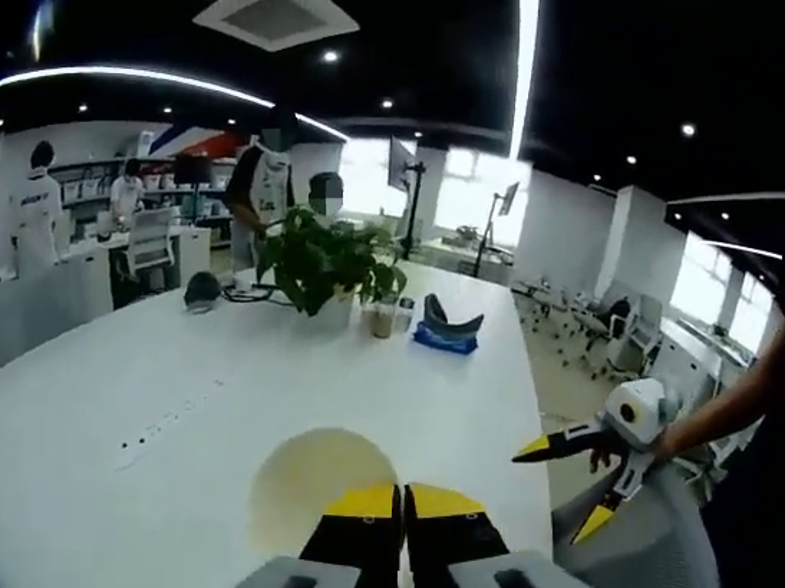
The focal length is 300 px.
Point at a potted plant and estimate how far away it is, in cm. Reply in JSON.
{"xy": [329, 263], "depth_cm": 65.5}
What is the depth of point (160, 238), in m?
2.029
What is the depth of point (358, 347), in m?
0.736
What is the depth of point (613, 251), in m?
3.886
